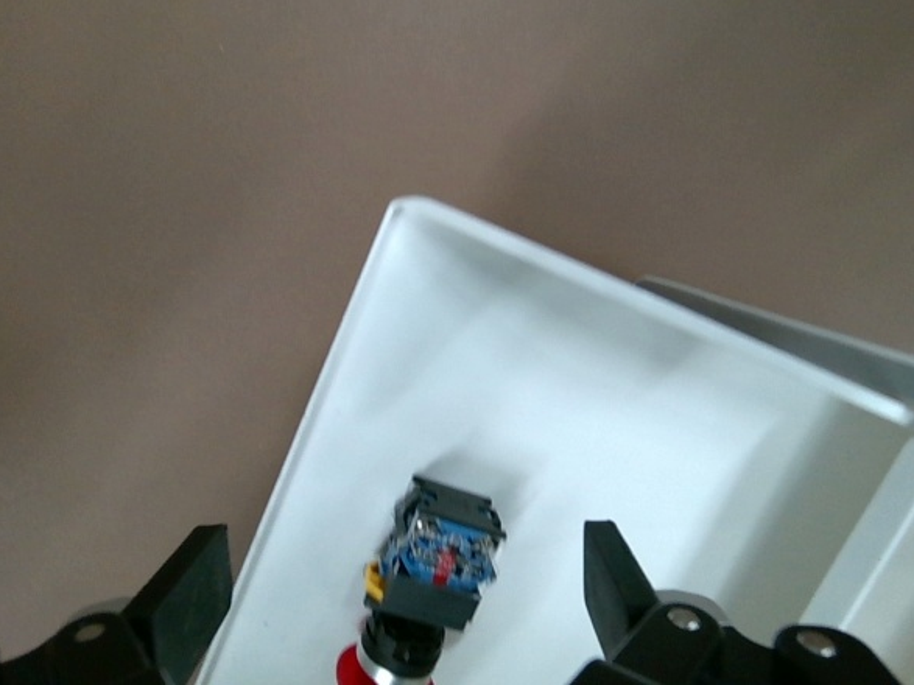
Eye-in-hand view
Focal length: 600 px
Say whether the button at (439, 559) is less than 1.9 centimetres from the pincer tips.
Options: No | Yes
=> No
